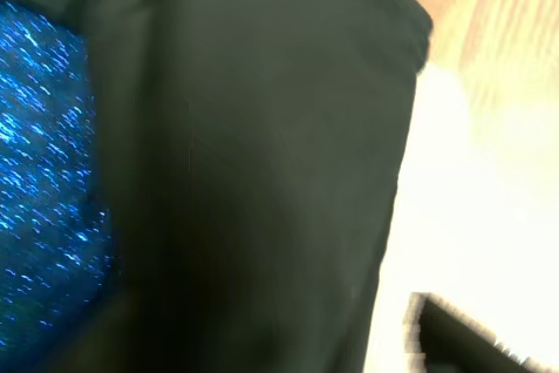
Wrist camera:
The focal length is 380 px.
The blue cloth near (x=4, y=241) is located 11.5 centimeters from the end effector's fingertips.
Relative to where the jaws point in the wrist view, the black cloth near (x=189, y=48) is 4.8 centimeters up.
The horizontal offset in the image from the tool tip to the black cloth near (x=189, y=48) is 3.5 centimeters to the left.
Along the tool axis, the black cloth near (x=189, y=48) sits beyond the tool tip by 10.0 centimeters.
